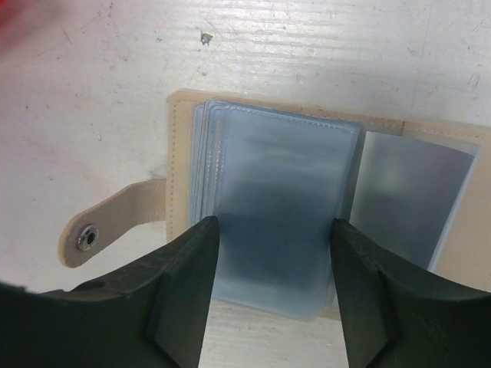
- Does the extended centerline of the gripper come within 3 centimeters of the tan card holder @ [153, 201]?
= No.
